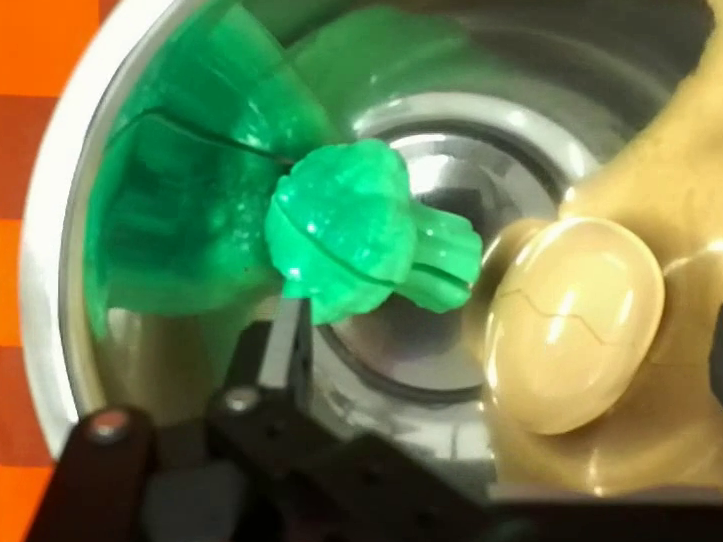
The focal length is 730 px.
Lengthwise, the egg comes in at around 2.4 inches.
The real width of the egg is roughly 1.7 inches.
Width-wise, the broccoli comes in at 2.3 inches.
